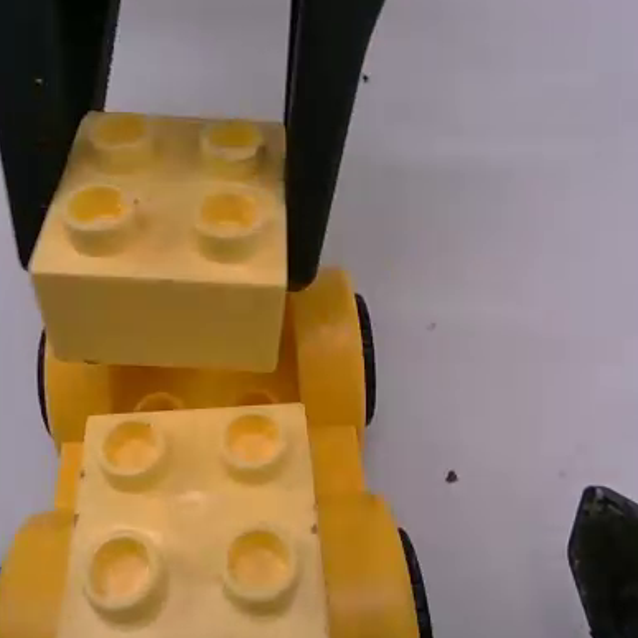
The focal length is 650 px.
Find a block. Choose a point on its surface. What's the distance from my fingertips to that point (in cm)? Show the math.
Where the fingertips would meet: pixel (258, 528), depth ≈ 9.5 cm
Block: pixel (159, 262), depth ≈ 8.0 cm
Ahead = object depth − fingertip depth = 8.0 − 9.5 = -1.5 cm
Right of the fingertips ≈ -1.2 cm
Down from the fingertips ≈ -3.8 cm
Straight-line distance = √(ahead² + right² + down²) = √((-1.5)² + (-1.2)² + (-3.8)²) = 4.3 cm
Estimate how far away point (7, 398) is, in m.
0.14
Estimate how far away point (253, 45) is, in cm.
24.0
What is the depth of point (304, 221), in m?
0.09
